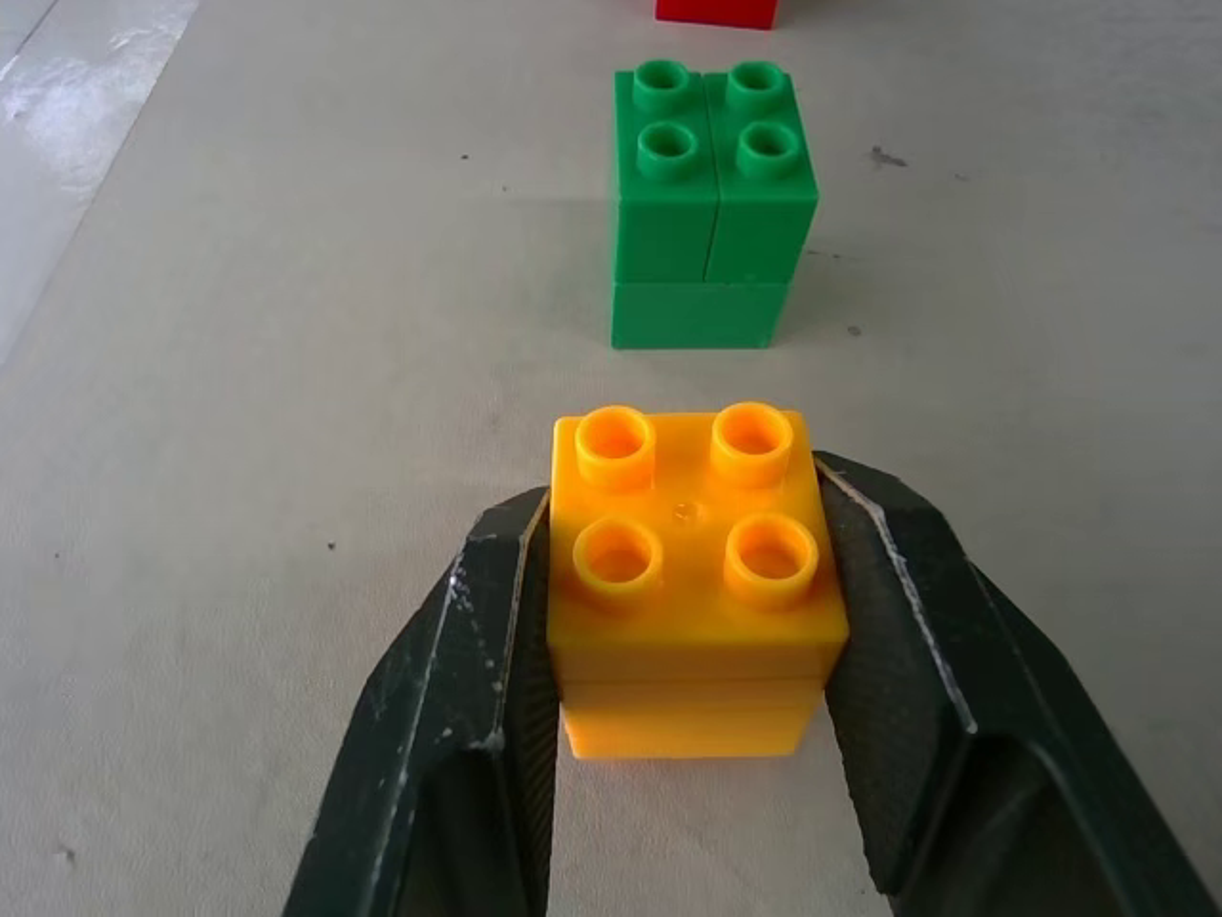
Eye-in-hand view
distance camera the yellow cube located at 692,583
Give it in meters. 0.08 meters
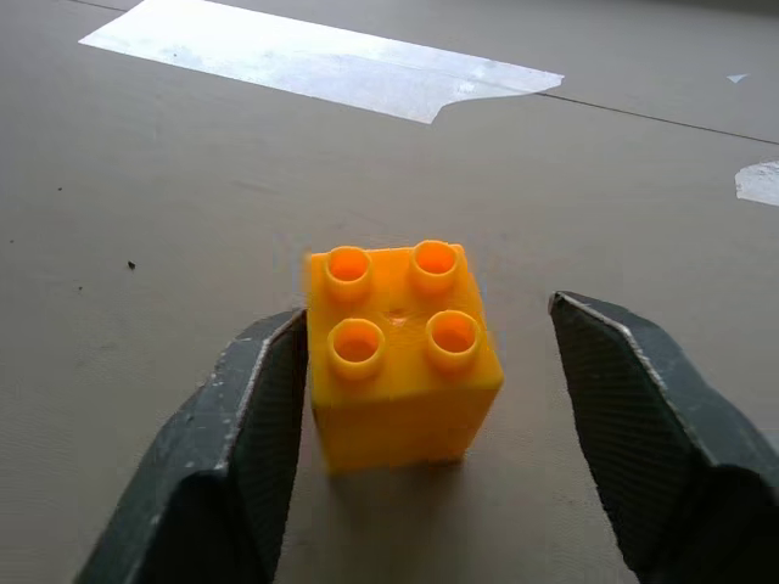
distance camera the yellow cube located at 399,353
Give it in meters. 0.08 meters
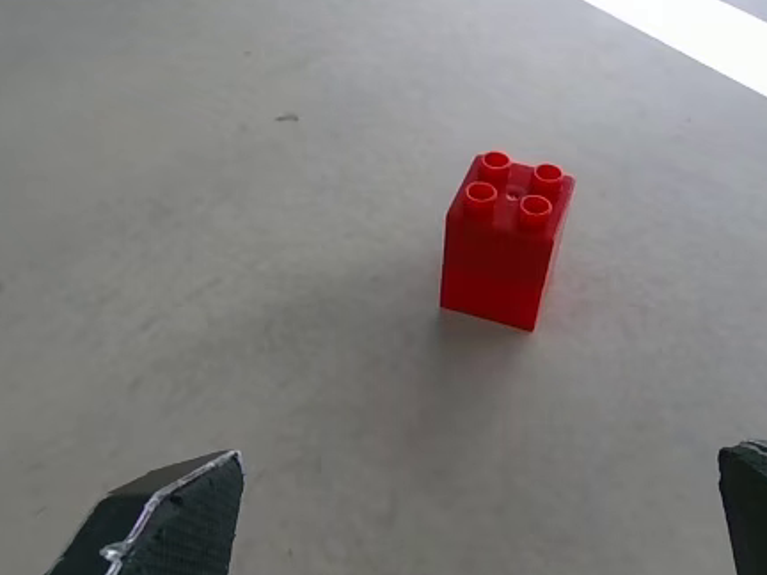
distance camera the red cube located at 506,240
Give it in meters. 0.19 meters
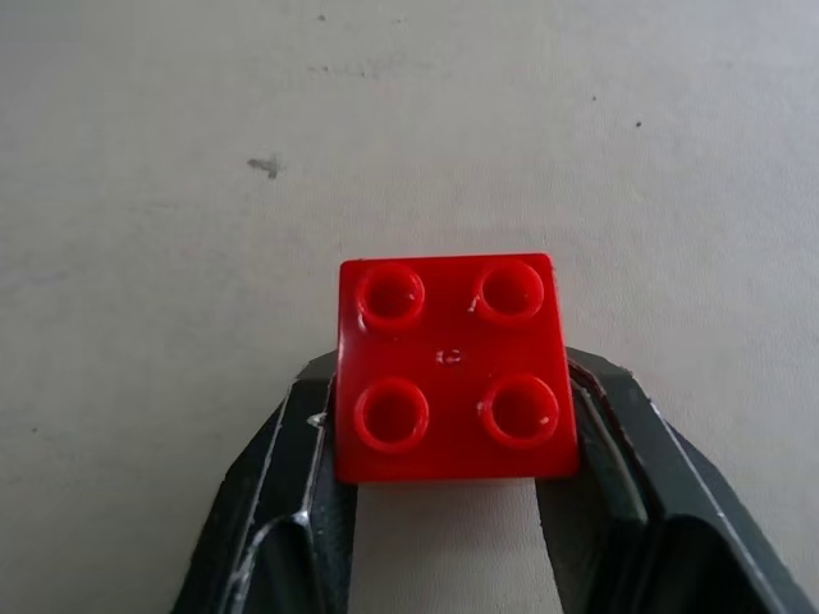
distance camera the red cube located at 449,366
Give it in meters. 0.07 meters
